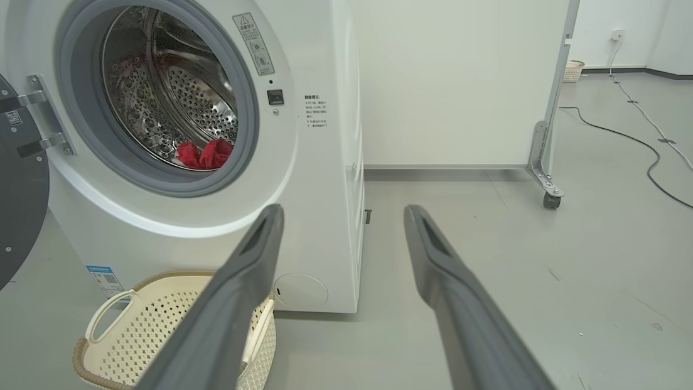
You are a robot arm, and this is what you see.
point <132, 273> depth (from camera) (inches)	24.0
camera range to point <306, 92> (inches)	16.6
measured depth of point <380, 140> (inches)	41.5
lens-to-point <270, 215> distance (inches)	4.0
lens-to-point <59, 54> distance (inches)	17.0
